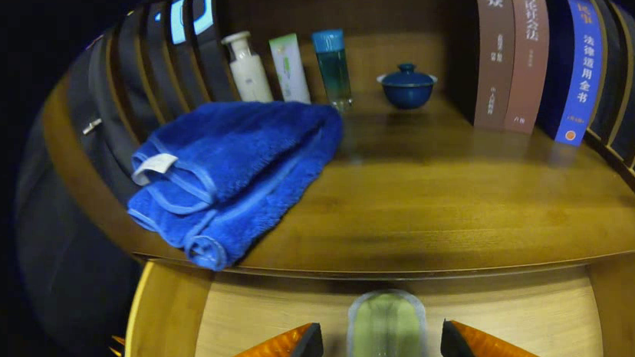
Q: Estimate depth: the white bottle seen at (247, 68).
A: 324 millimetres
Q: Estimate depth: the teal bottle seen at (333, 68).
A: 312 millimetres
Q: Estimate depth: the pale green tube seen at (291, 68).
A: 326 millimetres
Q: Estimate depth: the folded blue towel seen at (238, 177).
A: 169 millimetres
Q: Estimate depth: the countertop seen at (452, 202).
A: 157 millimetres
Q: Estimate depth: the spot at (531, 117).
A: 199 millimetres
